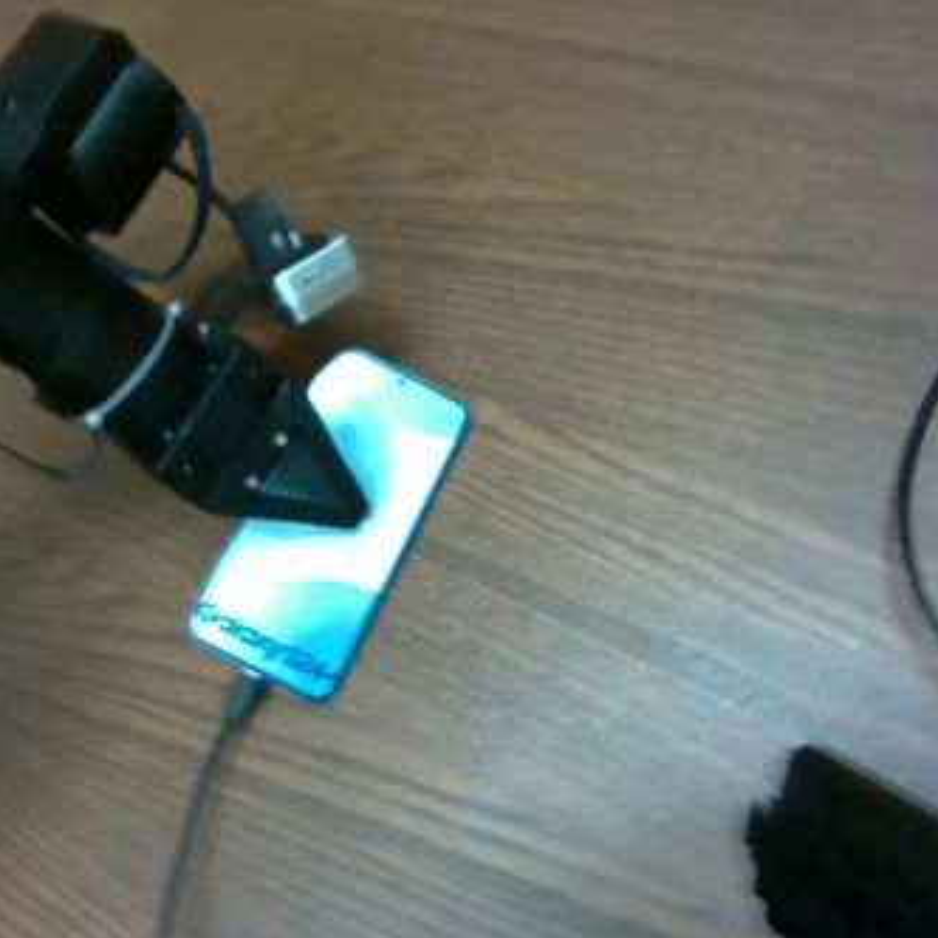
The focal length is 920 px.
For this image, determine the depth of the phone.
about 17.5 inches
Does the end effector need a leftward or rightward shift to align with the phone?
left
